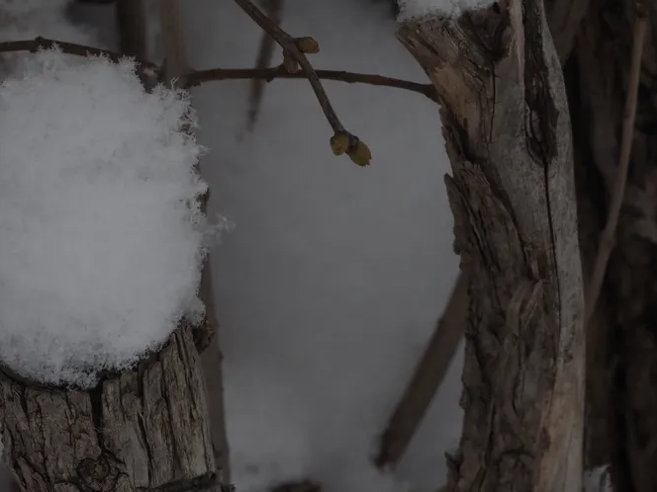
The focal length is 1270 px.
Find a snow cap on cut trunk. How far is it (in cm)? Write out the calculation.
Pixel: (75, 216)
Opposite edges: (69, 383), (78, 59)
Apparent size = sqrt((78 - 69)^2 + (383 - 59)^2) = 324 px
True size: about 6.6 cm
Distance from the camera = focal length * true size / apparent size = 1270 * 6.6 / 324 = 25.9 cm
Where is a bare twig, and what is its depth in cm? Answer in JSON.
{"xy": [90, 52], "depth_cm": 29.0}
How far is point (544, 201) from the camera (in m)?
0.300
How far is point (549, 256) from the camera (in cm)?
30.7
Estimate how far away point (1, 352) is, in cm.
25.2
